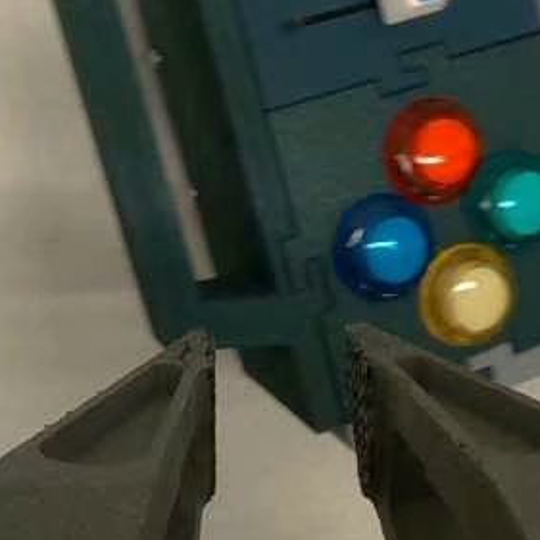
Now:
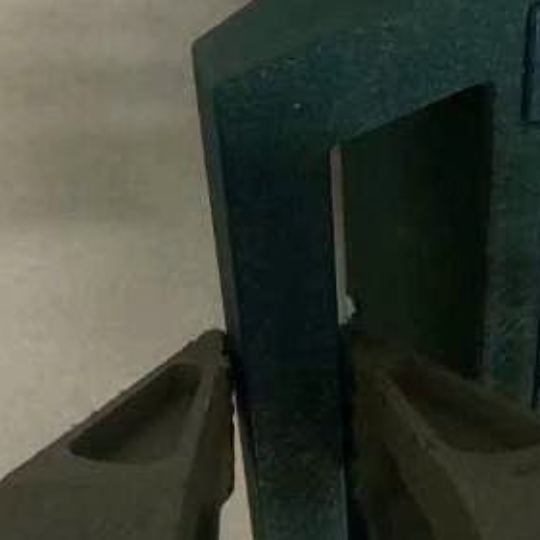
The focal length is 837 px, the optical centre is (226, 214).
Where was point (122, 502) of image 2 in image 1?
on the gripper
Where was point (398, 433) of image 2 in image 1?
on the gripper
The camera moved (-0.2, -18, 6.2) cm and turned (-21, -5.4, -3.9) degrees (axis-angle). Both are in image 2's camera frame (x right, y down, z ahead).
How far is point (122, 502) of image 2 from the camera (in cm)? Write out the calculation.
Same point in image 1: it moves with the camera, so can't triangulate
Depth by eye ≈ 7.9 cm
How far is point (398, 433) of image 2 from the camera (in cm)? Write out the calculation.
Same point in image 1: it moves with the camera, so can't triangulate
Depth by eye ≈ 10.1 cm
